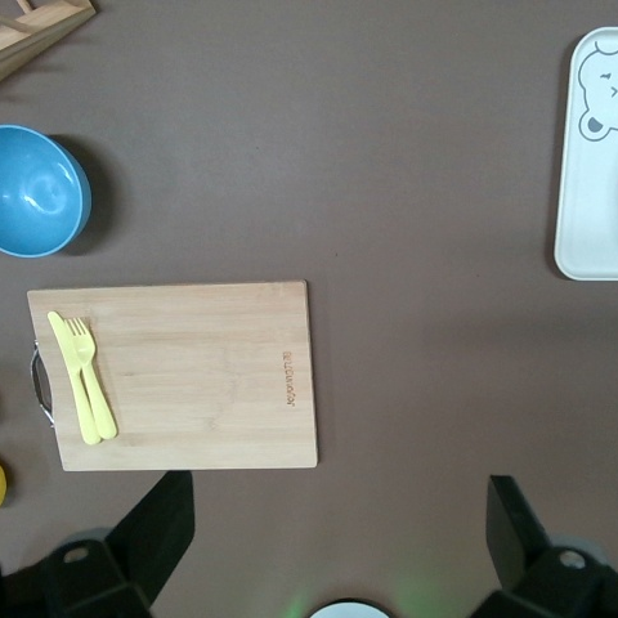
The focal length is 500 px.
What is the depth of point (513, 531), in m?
0.120
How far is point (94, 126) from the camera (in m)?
0.551
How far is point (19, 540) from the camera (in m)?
0.677
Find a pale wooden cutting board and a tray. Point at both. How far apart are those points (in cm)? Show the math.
Pale wooden cutting board: at (204, 366), depth ≈ 60.1 cm
Tray: at (613, 232), depth ≈ 56.9 cm
Offset in the image plane ≈ 50.4 cm
Depth offset = 60.1 - 56.9 = 3.2 cm
Total distance = √(offset in the image plane² + depth offset²) = √(50.4² + 3.2²) = 50.5 cm
